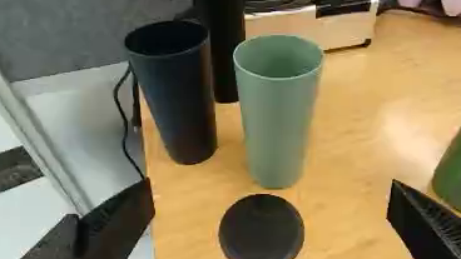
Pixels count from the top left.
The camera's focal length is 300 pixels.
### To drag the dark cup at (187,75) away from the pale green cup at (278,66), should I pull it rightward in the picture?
no

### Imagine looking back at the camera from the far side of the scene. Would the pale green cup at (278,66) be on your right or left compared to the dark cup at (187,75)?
left

